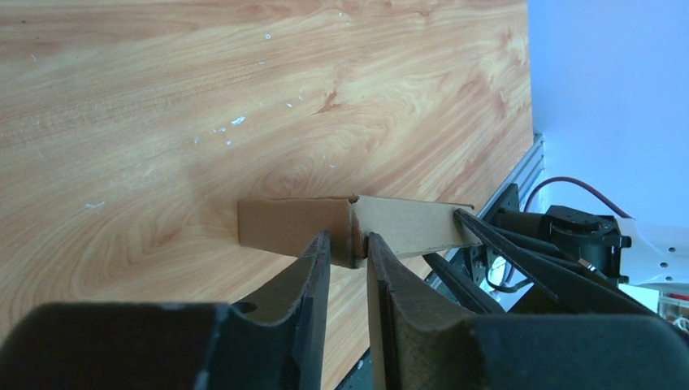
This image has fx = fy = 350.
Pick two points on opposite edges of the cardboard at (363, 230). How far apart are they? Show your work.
Actual span ~ 12.8 cm
Endpoints: (239, 235), (456, 228)
Span in the image = sqrt((456 - 239)**2 + (235 - 228)**2) = 217 px
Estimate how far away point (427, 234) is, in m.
0.19
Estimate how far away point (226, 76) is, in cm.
18.5
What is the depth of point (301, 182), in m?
0.23
